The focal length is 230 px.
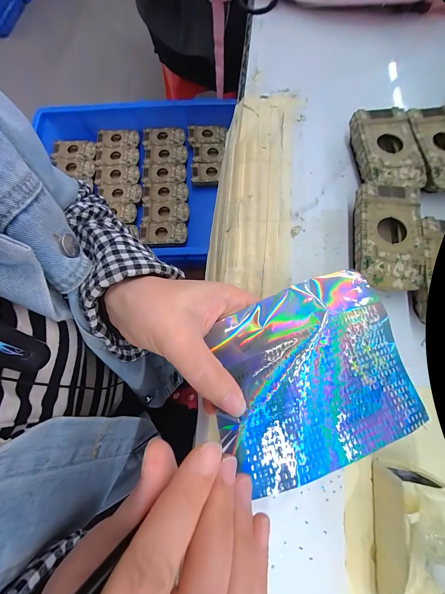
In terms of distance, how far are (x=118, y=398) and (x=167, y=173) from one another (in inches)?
18.43

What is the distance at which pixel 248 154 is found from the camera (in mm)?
247

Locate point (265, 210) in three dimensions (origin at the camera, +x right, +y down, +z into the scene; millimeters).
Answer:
(42, -85, 225)

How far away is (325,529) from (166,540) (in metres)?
0.141

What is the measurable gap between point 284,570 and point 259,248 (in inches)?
9.31

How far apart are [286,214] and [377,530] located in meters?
0.255

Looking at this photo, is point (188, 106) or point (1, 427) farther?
point (188, 106)

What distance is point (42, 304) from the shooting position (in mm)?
149

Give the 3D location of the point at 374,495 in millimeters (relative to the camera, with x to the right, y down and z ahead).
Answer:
(106, 139, 161)

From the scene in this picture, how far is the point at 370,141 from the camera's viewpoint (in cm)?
22.4

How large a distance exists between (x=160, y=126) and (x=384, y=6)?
1.419ft

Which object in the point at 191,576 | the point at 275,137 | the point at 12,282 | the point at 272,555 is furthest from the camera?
the point at 275,137

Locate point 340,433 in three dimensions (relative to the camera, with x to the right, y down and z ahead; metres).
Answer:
(0.065, 0.075, 0.127)

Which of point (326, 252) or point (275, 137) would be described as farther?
point (275, 137)

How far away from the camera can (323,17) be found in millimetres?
320

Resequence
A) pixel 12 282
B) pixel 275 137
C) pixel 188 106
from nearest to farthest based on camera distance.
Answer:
pixel 12 282
pixel 275 137
pixel 188 106

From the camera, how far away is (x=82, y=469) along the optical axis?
0.609ft

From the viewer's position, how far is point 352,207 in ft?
0.752

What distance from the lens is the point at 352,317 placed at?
14.5cm

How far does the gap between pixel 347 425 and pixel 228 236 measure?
173mm

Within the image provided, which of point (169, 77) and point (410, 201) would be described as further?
point (169, 77)

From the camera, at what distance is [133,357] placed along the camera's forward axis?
0.686 feet

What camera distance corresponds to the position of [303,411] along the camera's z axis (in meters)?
0.130
